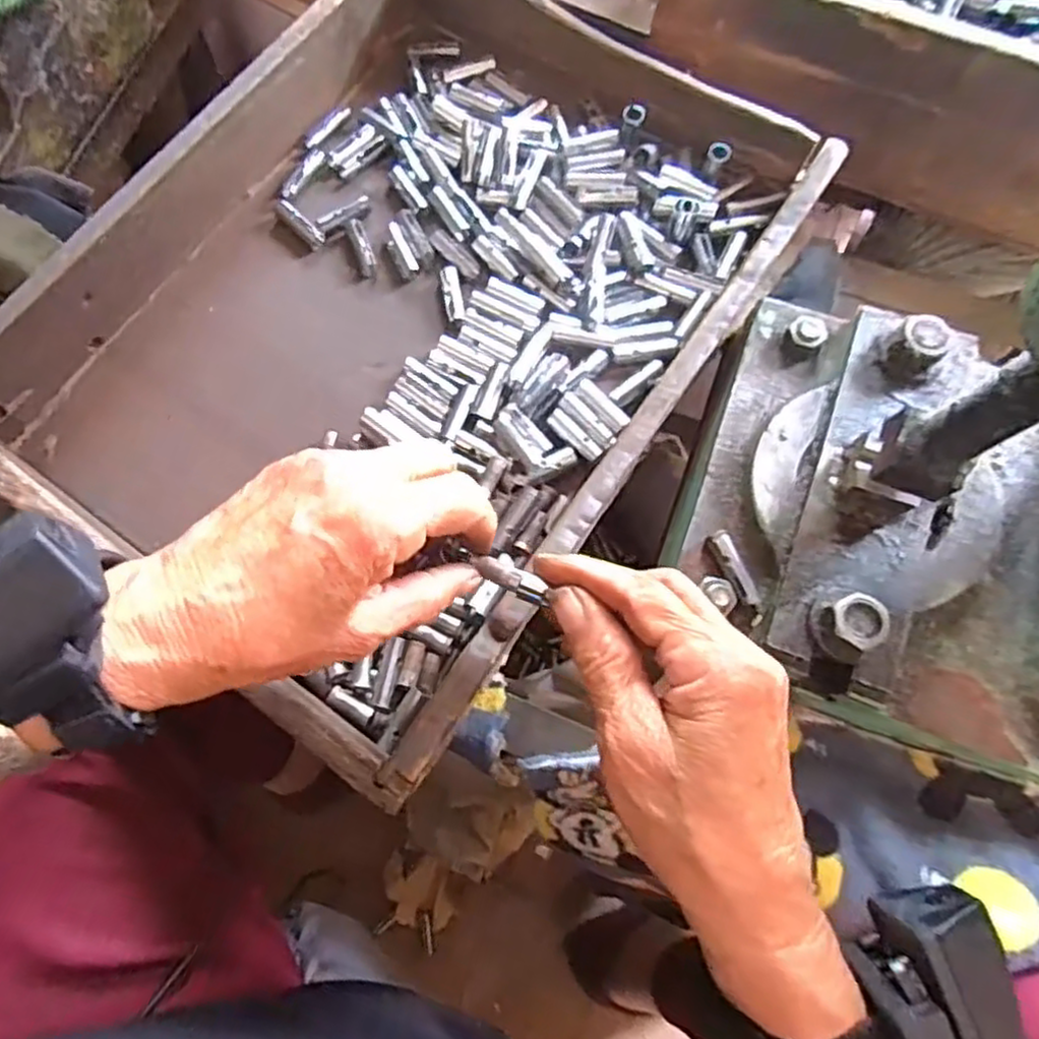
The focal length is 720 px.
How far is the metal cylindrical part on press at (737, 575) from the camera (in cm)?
36.3
